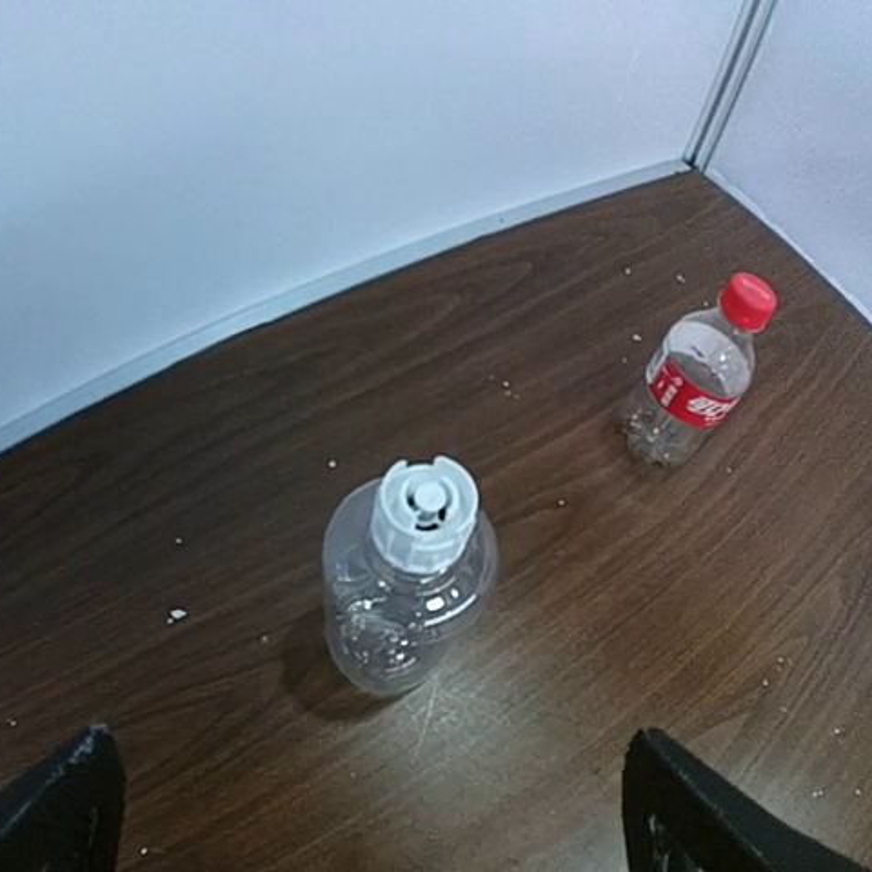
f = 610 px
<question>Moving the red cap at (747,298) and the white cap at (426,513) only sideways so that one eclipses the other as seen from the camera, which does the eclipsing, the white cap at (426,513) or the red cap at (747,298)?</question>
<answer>the white cap</answer>
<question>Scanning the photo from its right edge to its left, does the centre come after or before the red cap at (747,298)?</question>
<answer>after</answer>
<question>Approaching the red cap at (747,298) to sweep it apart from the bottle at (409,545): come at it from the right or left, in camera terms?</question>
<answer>left</answer>
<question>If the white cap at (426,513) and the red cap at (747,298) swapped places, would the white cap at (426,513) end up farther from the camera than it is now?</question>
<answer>yes</answer>
